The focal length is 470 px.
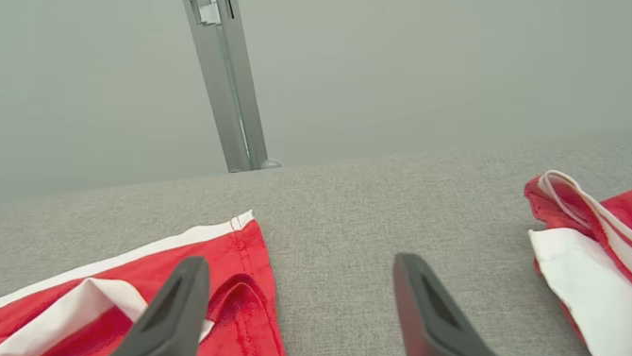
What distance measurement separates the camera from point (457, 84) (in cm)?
72.6

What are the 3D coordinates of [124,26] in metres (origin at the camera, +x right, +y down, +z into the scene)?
(-0.285, -0.224, 0.698)

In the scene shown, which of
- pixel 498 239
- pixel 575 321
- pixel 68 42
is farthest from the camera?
pixel 68 42

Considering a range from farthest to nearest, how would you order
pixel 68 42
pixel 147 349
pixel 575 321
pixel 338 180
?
pixel 68 42
pixel 338 180
pixel 575 321
pixel 147 349

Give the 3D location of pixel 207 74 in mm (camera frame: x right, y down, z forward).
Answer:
(-168, -159, 730)

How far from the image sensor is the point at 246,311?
0.772 feet

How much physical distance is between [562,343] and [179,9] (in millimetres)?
647

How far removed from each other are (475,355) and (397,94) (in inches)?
26.98

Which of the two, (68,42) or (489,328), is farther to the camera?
(68,42)

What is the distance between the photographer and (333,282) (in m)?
0.278

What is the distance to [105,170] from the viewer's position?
0.798m

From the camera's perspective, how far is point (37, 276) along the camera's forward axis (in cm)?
32.1

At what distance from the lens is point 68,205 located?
435 mm

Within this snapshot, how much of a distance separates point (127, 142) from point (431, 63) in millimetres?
500

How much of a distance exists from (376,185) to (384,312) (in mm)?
157

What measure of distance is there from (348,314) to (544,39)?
60.0 cm

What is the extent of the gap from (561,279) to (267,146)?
23.73 inches

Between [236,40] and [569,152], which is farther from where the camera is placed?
[236,40]

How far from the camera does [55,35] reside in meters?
0.704

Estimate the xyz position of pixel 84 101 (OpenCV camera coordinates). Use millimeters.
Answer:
(-375, -124, 746)

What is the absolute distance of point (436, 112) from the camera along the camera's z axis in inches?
29.39

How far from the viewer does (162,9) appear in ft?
2.255

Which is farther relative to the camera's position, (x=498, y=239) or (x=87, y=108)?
(x=87, y=108)
